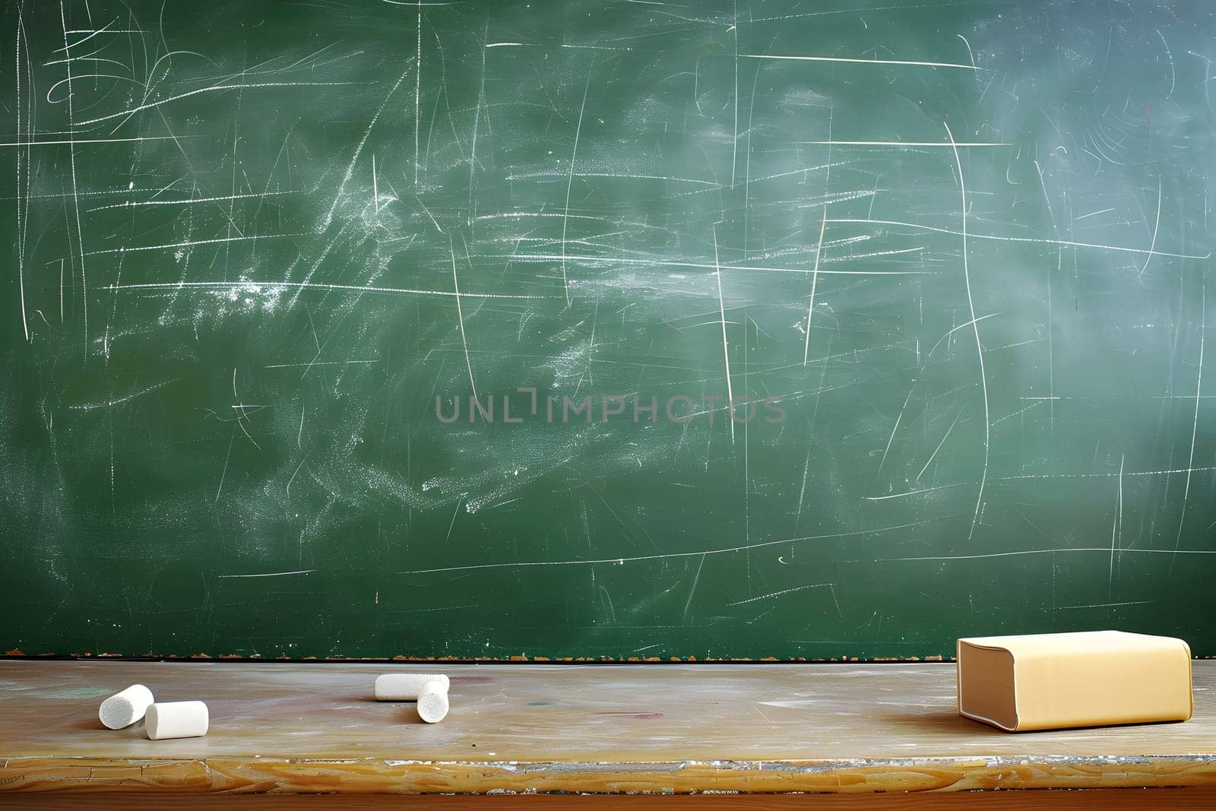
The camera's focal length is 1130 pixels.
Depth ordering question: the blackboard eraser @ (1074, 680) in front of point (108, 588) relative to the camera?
yes
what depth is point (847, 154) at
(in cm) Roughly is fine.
The depth is 90cm.
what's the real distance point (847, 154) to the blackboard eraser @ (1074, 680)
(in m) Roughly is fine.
Roughly 0.45m.
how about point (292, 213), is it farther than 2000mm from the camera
no
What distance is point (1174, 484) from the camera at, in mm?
It's 897mm away.
